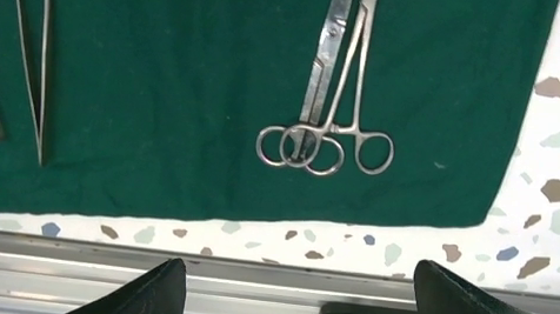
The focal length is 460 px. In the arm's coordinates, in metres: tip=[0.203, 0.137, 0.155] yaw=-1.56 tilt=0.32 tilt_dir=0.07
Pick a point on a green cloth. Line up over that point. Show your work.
Green cloth: at (188, 25)
Spot straight below the gripper: (307, 113)
Error right in the picture ≈ -0.063 m
Error up in the picture ≈ 0.051 m
Picture right, in the arm's axes = (cos(yaw), sin(yaw)) = (cos(-1.56), sin(-1.56)) = (0.011, -1.000)
Picture up, in the arm's axes = (-sin(yaw), cos(yaw)) = (1.000, 0.011)
Move = error right × picture right + error up × picture up = -0.063 × (0.011, -1.000) + 0.051 × (1.000, 0.011) = (0.050, 0.064) m
Goal = tip + move = (0.203, 0.137) + (0.050, 0.064) = (0.253, 0.201) m
Distance to move = √(0.050² + 0.064²) = 0.081 m
Lined up already (within 0.02 m)? 0.081 ≥ 0.02, so no
